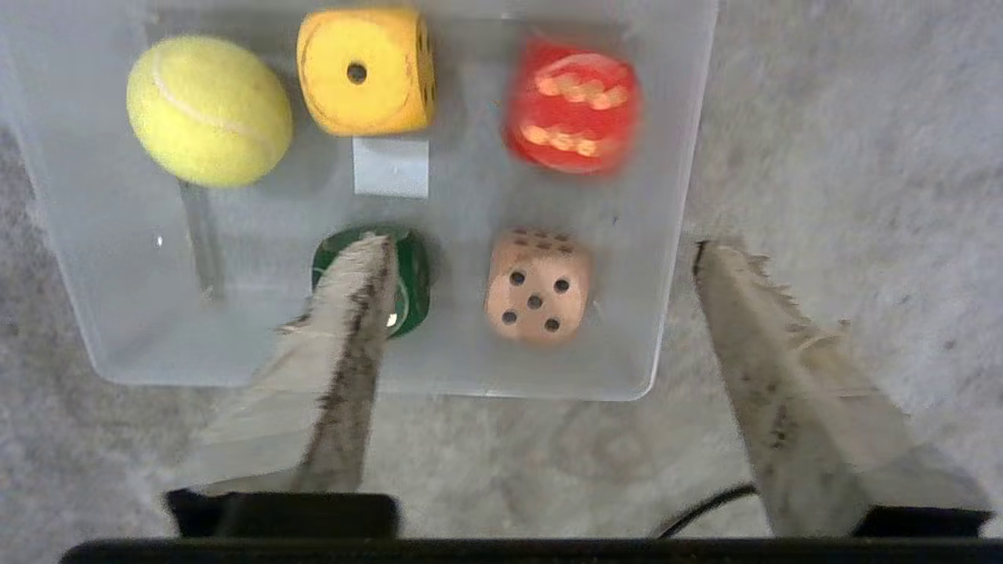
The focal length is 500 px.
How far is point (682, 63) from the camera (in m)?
0.20
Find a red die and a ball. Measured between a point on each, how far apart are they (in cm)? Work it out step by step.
Red die: pixel (572, 106), depth ≈ 22.4 cm
Ball: pixel (208, 110), depth ≈ 22.0 cm
Offset in the image plane ≈ 16.1 cm
Depth offset = 22.4 − 22.0 = 0.4 cm
Distance = √(offset in the image plane² + depth offset²) = √(16.1² + 0.4²) = 16.1 cm
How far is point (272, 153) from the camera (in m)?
0.24
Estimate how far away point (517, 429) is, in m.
0.34
